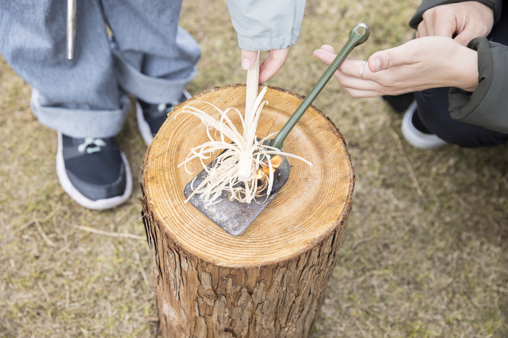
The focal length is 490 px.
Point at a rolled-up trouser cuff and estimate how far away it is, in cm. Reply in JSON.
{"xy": [81, 118], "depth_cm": 69.8}
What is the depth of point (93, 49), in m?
0.64
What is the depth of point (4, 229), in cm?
71.3
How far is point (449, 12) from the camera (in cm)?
58.3
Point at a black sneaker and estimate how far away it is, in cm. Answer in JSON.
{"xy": [93, 171], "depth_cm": 72.4}
